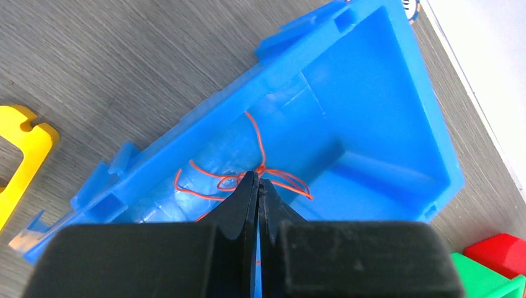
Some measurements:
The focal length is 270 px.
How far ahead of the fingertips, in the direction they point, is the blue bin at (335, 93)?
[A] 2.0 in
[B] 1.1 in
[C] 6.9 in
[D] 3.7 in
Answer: D
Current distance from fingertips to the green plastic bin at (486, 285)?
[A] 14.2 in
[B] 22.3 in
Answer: A
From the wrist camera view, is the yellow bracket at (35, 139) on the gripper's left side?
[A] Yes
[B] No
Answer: A
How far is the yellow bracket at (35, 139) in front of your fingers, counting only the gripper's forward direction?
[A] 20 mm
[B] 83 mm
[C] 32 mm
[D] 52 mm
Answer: C
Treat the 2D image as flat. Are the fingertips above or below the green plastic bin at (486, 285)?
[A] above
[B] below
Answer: A
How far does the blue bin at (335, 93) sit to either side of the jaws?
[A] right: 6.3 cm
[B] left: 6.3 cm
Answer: A
